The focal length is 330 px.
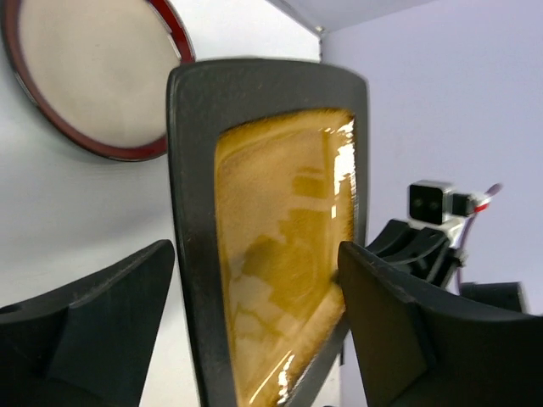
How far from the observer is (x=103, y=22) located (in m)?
0.333

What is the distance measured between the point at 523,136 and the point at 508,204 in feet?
0.415

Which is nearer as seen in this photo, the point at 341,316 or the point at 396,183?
the point at 341,316

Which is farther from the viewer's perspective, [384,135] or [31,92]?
[384,135]

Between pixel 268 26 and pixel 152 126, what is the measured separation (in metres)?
0.334

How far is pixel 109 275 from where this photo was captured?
0.329 ft

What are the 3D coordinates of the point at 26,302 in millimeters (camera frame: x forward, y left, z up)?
(80, 59, -23)

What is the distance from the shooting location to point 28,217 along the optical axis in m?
0.281

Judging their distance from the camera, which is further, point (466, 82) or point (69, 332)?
point (466, 82)

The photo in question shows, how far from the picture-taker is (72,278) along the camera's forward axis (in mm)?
312

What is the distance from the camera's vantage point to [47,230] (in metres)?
0.294

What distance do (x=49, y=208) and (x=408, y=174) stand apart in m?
0.653

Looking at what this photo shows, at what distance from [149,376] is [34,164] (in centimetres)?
26.2

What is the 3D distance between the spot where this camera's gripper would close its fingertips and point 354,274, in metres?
0.046

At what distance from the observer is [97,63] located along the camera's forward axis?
0.328m

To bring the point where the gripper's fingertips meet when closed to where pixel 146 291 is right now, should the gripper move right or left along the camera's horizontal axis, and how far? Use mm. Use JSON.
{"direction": "left", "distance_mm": 38}

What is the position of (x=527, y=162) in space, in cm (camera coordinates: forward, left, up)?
(59.2, -46.8, 8.4)

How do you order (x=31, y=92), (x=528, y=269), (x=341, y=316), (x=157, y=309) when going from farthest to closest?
(x=528, y=269) > (x=31, y=92) > (x=341, y=316) > (x=157, y=309)

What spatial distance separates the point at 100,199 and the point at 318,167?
239 millimetres

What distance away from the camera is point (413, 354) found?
0.245ft

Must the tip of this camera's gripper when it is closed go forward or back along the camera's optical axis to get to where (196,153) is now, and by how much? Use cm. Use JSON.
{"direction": "back", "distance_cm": 4.6}

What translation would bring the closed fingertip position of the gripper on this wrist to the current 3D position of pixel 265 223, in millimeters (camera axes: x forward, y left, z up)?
(14, -4, 10)

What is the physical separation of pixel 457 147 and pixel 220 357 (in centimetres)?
67.8

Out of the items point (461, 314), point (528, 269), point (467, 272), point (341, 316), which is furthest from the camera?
point (467, 272)

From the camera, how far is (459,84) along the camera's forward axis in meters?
0.640

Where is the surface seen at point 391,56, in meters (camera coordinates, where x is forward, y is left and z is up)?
(0.705, -0.265, 0.326)

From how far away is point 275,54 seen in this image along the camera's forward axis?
1.962 feet
